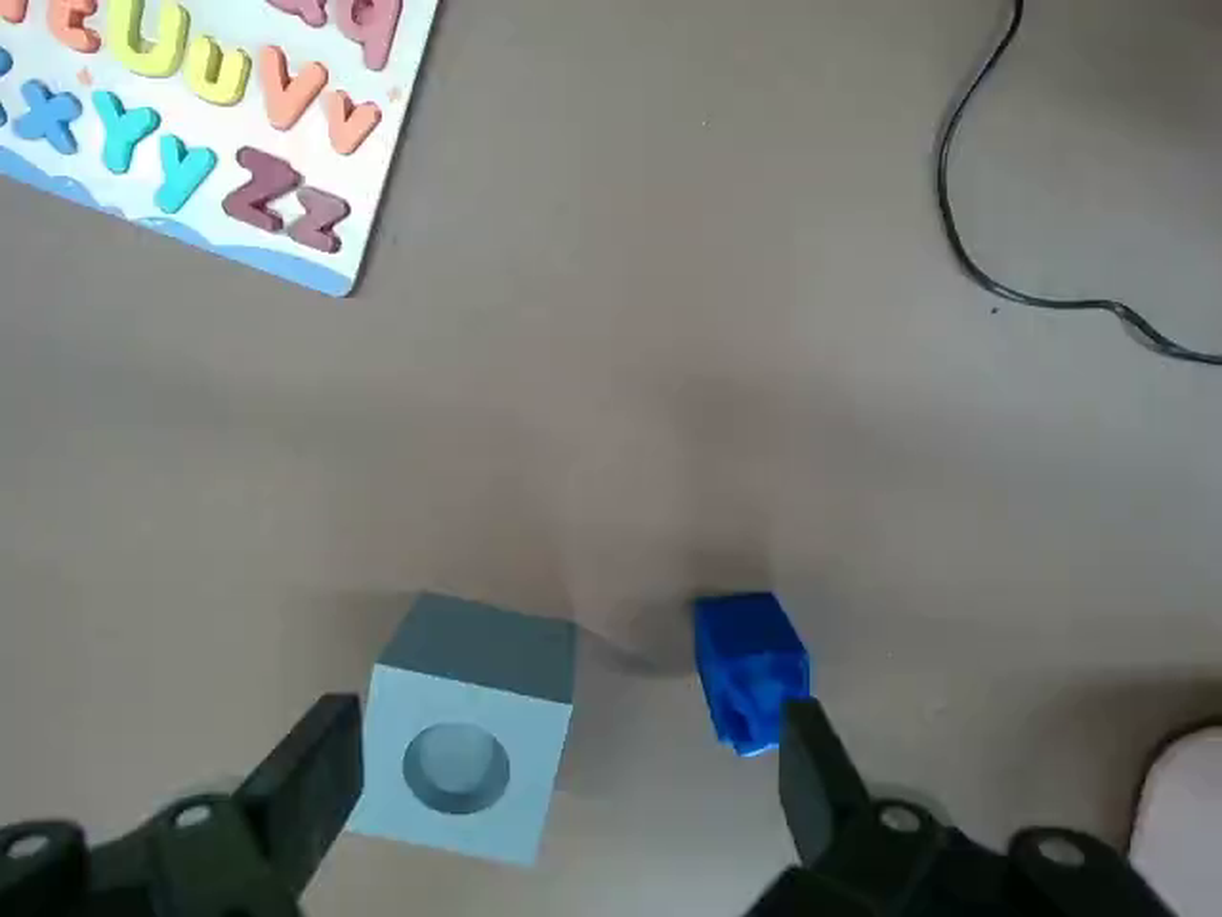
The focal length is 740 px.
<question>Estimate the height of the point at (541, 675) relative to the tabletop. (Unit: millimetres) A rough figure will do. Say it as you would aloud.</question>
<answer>fifty-nine millimetres</answer>
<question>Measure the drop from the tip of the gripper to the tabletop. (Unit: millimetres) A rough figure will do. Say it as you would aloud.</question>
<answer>two hundred thirty-four millimetres</answer>
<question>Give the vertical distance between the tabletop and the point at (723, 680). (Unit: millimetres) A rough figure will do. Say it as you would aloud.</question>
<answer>sixty-seven millimetres</answer>
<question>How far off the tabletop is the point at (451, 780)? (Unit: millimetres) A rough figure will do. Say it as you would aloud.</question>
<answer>sixty-seven millimetres</answer>
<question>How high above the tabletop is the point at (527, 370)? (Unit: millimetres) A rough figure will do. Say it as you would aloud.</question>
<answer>zero millimetres</answer>
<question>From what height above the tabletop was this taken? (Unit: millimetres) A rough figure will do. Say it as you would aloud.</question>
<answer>three hundred seventy-two millimetres</answer>
